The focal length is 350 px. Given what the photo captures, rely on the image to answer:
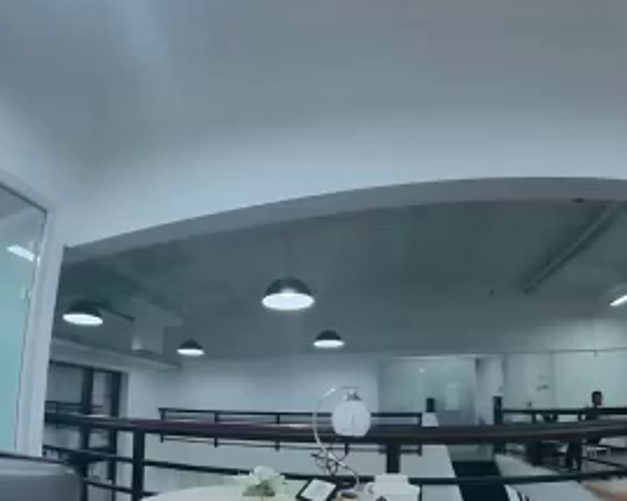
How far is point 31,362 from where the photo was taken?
1.638 metres

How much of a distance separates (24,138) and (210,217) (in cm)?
141.0

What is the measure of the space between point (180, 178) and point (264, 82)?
0.879 m

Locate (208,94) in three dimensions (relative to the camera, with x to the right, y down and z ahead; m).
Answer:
(-0.706, -1.151, 2.485)

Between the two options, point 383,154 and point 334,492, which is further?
point 383,154

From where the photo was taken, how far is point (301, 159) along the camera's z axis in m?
2.063

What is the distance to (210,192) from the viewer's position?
208.2cm

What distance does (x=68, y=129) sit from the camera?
7.664 ft

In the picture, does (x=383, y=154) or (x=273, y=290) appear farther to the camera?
(x=273, y=290)

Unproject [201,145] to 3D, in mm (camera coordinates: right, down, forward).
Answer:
(-707, -713, 2289)

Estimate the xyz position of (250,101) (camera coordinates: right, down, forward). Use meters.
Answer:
(-0.389, -1.010, 2.367)

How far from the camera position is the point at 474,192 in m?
1.918

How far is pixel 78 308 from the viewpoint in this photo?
3.925 metres

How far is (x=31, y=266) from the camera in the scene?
1.858 metres

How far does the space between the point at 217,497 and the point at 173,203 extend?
169.7cm

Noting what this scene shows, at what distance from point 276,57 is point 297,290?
1.984 meters

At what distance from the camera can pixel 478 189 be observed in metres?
1.896

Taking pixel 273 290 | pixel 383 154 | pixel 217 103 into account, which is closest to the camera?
pixel 383 154

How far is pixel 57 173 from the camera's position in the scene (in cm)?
213.8

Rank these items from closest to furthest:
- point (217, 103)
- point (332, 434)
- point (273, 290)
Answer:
point (332, 434) < point (217, 103) < point (273, 290)

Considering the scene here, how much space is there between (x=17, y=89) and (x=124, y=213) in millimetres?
1168

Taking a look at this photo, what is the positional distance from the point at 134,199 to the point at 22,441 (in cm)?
172.4

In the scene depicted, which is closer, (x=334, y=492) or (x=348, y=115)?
(x=334, y=492)
